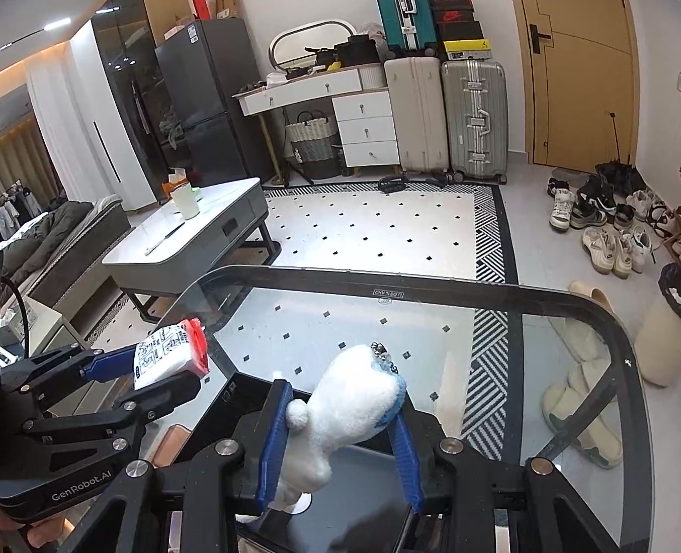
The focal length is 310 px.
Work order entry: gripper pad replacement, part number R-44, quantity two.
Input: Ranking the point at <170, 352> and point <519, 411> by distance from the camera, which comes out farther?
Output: point <519, 411>
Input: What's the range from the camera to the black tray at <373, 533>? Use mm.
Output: 170
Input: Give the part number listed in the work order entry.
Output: R-44
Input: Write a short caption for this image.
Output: Grippers holding a plush toy and a package
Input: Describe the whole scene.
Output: Black gripper arms with blue-lined jaws hold a white and blue plush toy and a small white and red package over a glass-topped table. Behind them are a low table on a patterned rug, a dressing table with a mirror, a dark fridge and stacked suitcases. Shoes are gathered on the floor near a wooden door at the right.
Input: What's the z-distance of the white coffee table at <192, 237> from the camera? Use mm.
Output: 924
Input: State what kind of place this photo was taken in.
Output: It was taken indoors, in a lived-in room of a home.
